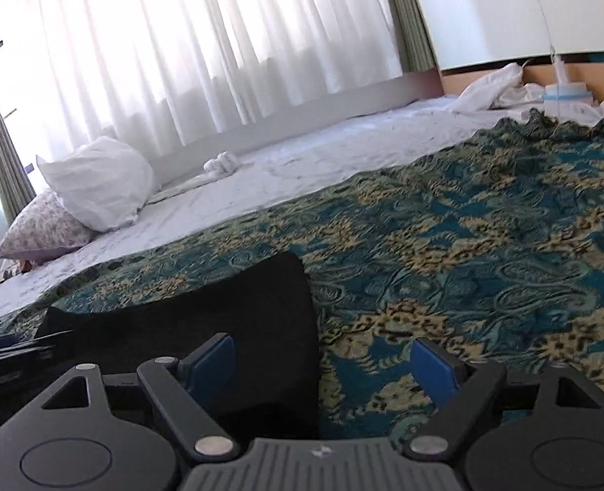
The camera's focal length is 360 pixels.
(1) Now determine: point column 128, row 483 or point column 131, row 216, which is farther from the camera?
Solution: It's point column 131, row 216.
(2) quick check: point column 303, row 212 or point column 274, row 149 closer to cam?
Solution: Point column 303, row 212 is nearer.
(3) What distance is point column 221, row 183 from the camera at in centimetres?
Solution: I'd say 119.0 centimetres.
